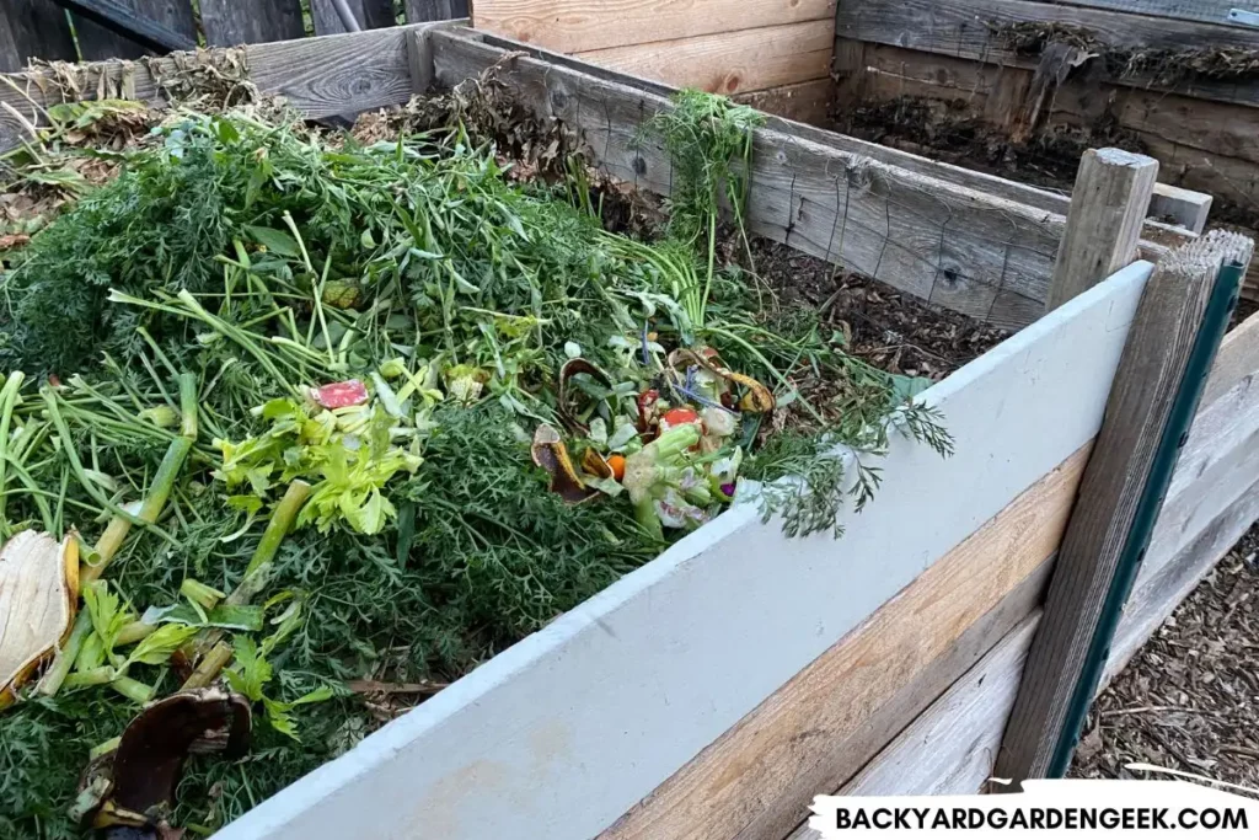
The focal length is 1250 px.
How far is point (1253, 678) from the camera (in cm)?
196.6
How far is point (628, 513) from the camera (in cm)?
109.4
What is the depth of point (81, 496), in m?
1.047
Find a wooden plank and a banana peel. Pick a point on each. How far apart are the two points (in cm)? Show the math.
Wooden plank: at (860, 146), depth ~ 140.7 cm
Banana peel: at (721, 370), depth ~ 125.4 cm
Gap across the image ~ 30.7 cm
Depth gap = 140.7 - 125.4 = 15.3 cm
Distance = sqrt(gap across the image**2 + depth gap**2) = sqrt(30.7**2 + 15.3**2) = 34.3 cm
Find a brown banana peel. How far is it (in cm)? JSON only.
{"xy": [558, 465], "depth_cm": 109.3}
